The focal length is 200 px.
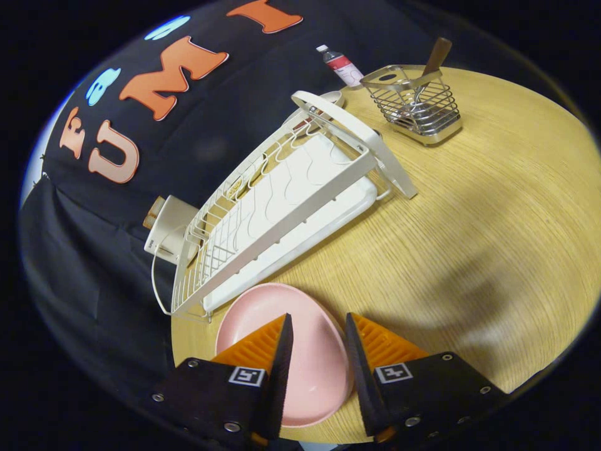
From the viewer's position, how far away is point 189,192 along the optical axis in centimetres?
74.2

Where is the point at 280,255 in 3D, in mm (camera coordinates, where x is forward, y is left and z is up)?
(246, 24, -42)

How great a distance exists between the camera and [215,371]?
6.0cm

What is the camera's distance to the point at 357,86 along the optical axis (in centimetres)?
39.2

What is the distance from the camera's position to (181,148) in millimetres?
592

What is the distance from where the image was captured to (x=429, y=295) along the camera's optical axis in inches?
5.12

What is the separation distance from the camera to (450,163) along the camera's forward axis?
0.17 m

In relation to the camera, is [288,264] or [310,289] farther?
[288,264]

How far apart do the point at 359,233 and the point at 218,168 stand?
2.157 ft

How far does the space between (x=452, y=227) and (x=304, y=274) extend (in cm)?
16.8

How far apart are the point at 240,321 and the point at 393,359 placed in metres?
0.23

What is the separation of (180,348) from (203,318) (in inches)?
7.90

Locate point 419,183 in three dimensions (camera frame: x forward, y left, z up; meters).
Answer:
(0.188, -0.125, 0.053)

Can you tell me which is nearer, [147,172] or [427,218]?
[427,218]

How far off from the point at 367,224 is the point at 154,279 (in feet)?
3.27

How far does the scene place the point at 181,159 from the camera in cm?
62.5

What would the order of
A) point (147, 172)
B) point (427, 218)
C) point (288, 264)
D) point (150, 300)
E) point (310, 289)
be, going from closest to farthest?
point (427, 218) < point (310, 289) < point (288, 264) < point (147, 172) < point (150, 300)

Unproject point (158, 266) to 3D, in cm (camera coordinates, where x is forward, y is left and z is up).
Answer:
(79.7, 68.8, -21.4)

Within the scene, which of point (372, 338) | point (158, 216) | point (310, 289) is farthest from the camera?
point (158, 216)

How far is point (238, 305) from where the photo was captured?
0.813ft

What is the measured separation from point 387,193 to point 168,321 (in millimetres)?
1090

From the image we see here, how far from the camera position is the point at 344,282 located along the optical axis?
0.629 feet

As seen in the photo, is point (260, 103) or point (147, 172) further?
point (147, 172)
